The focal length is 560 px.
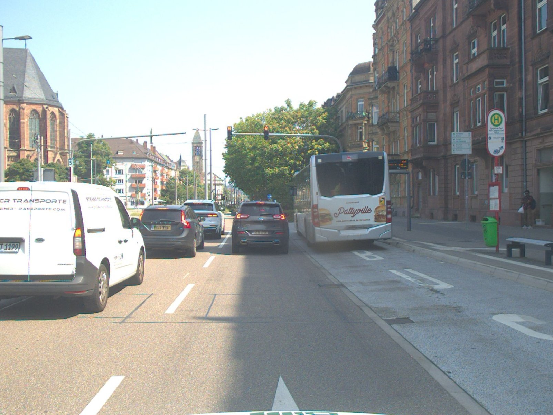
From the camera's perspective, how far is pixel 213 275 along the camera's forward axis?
39.8 feet

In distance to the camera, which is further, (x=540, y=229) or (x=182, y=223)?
(x=540, y=229)

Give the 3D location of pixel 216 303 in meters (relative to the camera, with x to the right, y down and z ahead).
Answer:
(-0.96, 1.45, 8.87)

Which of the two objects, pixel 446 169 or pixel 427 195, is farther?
pixel 427 195

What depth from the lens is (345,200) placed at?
17540 millimetres

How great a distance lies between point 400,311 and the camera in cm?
818

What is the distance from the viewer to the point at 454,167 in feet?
124

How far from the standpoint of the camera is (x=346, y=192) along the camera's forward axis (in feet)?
57.5

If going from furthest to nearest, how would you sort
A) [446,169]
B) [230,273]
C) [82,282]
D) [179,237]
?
[446,169]
[179,237]
[230,273]
[82,282]

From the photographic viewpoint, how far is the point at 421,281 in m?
10.7

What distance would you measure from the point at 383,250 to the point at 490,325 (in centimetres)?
1045

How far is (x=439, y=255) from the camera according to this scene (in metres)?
14.7

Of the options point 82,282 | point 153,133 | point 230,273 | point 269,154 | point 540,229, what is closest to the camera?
point 82,282

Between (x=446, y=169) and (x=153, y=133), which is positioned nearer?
(x=153, y=133)

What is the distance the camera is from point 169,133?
33956mm

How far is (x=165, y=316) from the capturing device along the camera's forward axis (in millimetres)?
7731

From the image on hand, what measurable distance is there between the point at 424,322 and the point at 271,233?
10.3m

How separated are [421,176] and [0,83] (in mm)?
30473

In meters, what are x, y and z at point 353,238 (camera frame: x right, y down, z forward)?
(2.42, 0.92, 17.57)

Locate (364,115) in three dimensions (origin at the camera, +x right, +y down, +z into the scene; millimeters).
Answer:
(11394, -11394, 72757)

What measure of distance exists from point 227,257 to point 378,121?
4410 cm

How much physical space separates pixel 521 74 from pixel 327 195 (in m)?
15.6

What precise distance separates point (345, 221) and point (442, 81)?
80.6 ft
